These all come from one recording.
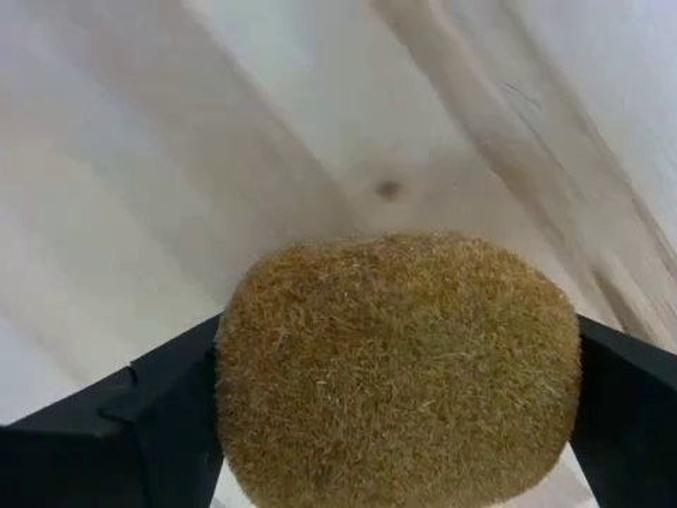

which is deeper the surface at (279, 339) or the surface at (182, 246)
the surface at (182, 246)
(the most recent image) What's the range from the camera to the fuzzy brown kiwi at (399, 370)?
7.1 cm
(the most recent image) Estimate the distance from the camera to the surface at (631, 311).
12.3 cm
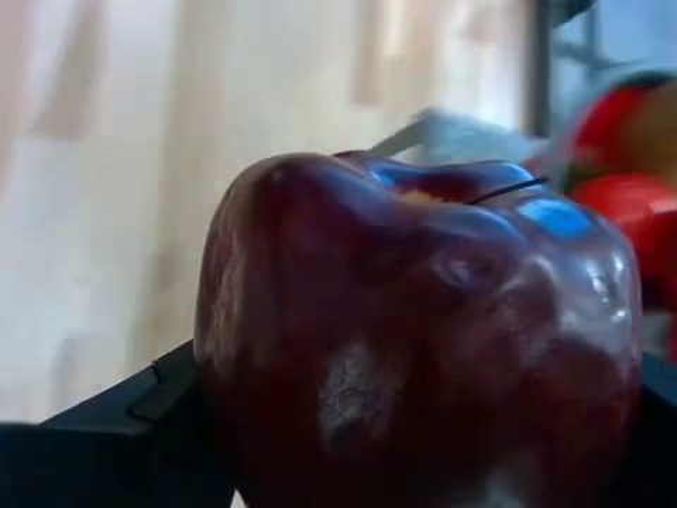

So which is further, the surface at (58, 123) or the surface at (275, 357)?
the surface at (58, 123)
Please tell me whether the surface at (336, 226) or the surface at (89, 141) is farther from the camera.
the surface at (89, 141)
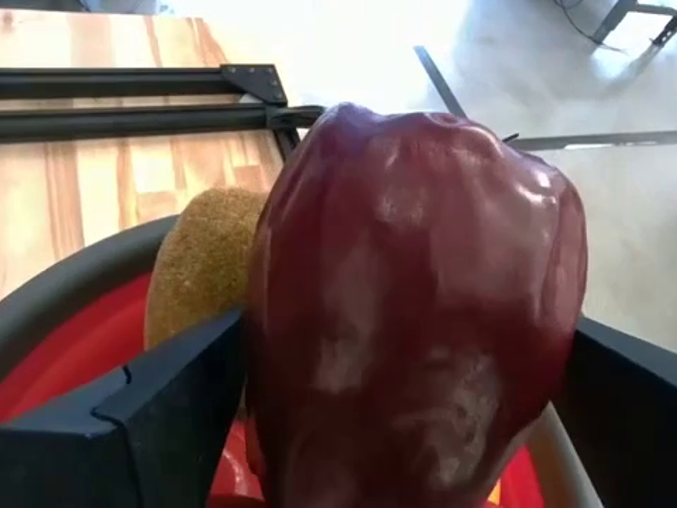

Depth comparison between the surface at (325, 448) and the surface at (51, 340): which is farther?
the surface at (51, 340)
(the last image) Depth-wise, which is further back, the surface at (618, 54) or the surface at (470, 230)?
the surface at (618, 54)
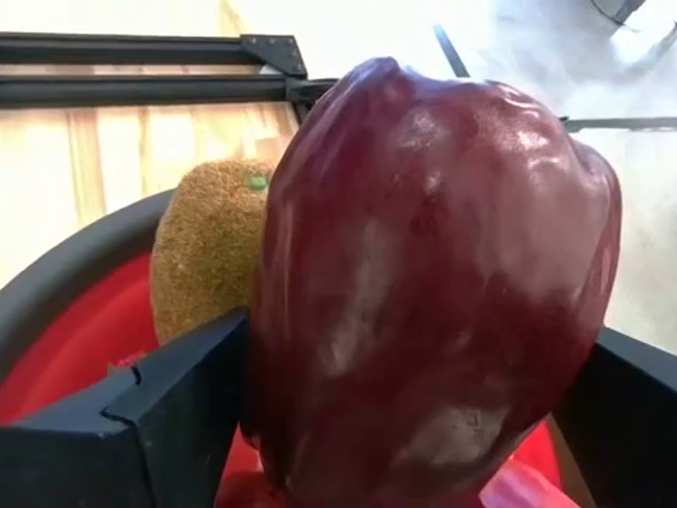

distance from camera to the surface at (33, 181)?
37.9 cm
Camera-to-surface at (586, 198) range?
7.0 cm
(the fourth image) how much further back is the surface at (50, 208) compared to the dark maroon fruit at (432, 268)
30.5 cm
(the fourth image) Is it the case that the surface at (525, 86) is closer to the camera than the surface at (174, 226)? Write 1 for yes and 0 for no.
0
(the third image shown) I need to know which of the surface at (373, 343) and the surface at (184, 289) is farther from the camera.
the surface at (184, 289)
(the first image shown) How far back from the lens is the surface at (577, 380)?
7.5 cm
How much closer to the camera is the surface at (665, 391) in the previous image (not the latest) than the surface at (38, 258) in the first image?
5.6 cm
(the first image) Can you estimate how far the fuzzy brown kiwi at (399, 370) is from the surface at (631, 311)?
8.8 cm
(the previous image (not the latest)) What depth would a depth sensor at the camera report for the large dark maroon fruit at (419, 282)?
7.6 cm
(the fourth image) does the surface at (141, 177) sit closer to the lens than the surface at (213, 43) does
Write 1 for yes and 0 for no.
1
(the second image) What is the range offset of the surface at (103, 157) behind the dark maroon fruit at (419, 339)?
26.9 cm
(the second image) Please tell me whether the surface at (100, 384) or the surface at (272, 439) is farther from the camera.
the surface at (100, 384)
